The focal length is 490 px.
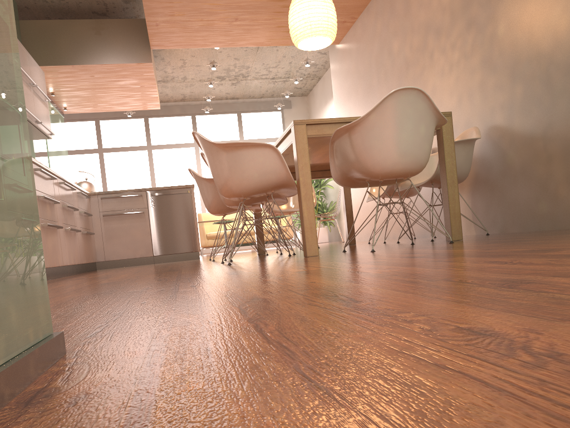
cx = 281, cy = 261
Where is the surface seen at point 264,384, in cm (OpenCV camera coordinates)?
(-1, 9, 37)

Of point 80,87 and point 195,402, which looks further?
point 80,87

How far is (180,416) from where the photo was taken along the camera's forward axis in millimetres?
318

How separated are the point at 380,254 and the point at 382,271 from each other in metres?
0.98

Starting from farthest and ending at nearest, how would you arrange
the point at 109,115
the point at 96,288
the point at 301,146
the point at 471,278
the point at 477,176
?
the point at 109,115 → the point at 477,176 → the point at 301,146 → the point at 96,288 → the point at 471,278

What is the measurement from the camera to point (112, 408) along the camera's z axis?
349 millimetres

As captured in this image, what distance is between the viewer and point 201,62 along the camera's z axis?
342 inches

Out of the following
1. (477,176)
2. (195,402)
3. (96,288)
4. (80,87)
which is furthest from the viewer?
(80,87)

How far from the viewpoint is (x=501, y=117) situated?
3696mm

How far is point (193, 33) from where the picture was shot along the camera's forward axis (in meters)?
6.12

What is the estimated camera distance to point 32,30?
6.17 metres

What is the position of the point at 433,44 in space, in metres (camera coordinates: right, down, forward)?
(1.40, -1.99, 4.51)

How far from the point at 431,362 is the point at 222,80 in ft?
33.2

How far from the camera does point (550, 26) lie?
3.13 m

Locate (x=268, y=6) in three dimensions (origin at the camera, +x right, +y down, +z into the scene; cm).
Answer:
(-14, -291, 561)

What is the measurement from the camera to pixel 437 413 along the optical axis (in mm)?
278

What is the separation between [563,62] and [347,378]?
3.46m

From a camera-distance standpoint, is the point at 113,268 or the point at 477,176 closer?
the point at 477,176

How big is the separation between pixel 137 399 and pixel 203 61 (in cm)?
912

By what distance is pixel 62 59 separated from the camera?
6250 millimetres

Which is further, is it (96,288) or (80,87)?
(80,87)

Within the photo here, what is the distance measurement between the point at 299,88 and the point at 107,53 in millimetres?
5253

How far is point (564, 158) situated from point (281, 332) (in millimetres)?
3220
